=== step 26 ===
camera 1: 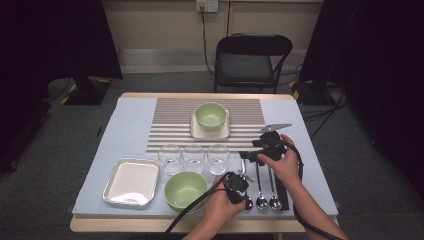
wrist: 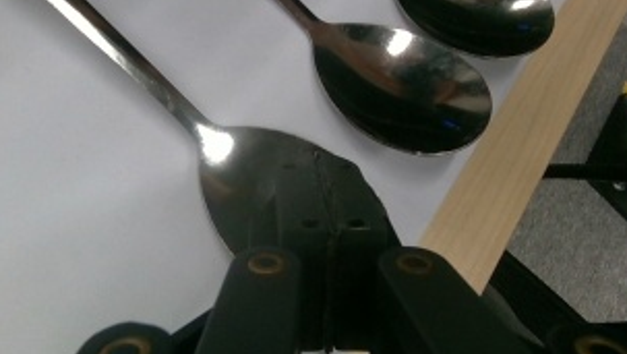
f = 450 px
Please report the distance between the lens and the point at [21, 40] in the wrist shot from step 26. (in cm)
10 cm.

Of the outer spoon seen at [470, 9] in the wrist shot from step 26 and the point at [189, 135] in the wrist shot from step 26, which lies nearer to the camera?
The point at [189, 135] in the wrist shot from step 26.

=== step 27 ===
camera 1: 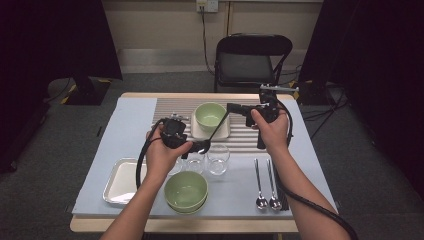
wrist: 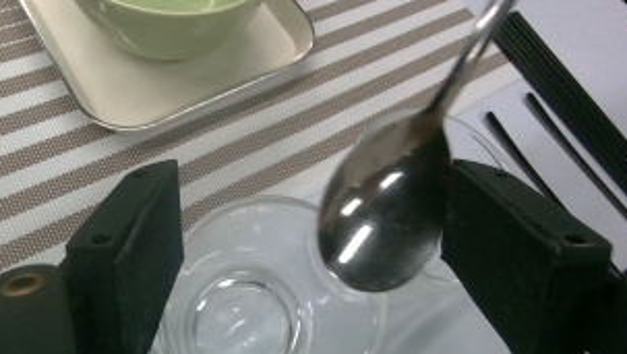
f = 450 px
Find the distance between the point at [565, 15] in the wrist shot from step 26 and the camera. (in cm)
21 cm.

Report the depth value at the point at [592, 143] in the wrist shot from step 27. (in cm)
33 cm.

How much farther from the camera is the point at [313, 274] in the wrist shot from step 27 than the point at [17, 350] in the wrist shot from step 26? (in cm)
15 cm.

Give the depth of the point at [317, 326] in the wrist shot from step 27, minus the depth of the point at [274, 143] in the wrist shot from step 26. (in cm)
12 cm.

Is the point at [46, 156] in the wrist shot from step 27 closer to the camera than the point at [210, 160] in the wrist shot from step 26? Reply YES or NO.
NO.

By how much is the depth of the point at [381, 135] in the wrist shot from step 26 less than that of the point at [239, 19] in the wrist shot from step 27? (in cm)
10 cm.

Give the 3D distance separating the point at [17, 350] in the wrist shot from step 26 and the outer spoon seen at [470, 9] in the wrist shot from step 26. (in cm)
15 cm.

